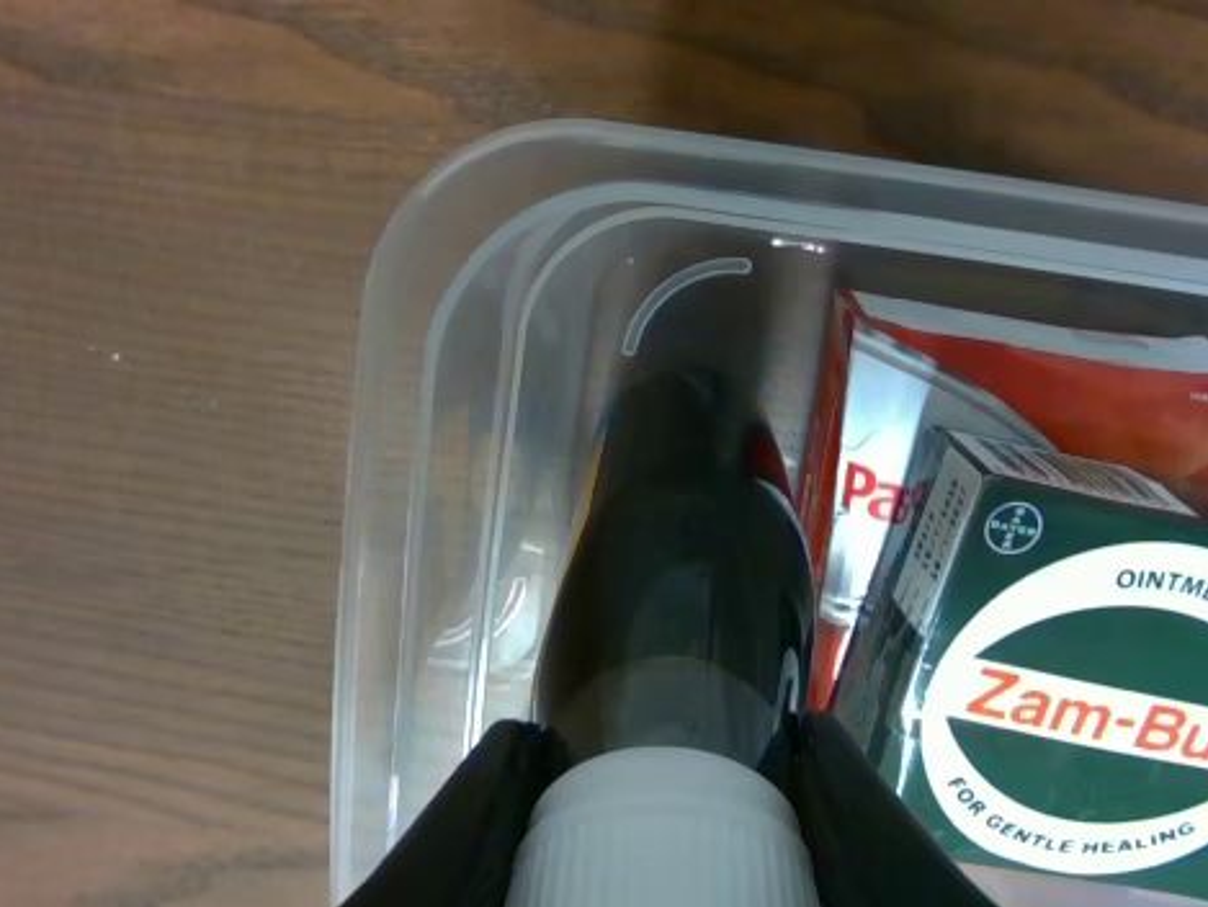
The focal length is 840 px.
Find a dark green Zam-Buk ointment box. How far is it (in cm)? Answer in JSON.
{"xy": [1116, 630], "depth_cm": 11.3}
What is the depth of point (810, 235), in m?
0.163
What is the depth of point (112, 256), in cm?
17.5
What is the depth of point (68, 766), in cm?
21.8
